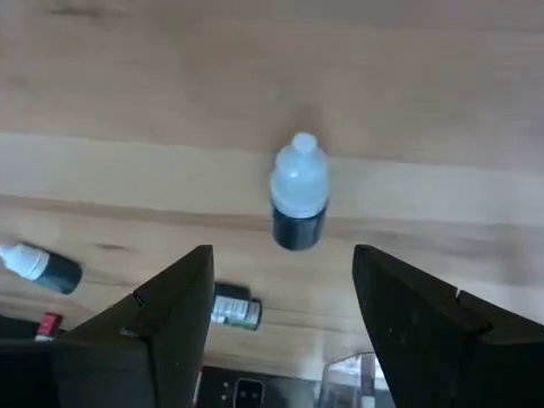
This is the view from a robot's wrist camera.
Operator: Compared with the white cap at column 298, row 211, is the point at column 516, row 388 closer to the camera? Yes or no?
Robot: yes
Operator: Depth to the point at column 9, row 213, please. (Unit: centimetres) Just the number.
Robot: 17.7
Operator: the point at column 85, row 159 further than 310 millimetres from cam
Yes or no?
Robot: no
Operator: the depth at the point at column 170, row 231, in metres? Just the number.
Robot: 0.173
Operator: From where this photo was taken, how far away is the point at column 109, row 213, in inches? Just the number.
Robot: 6.5
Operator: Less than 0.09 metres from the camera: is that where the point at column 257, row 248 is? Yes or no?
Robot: no
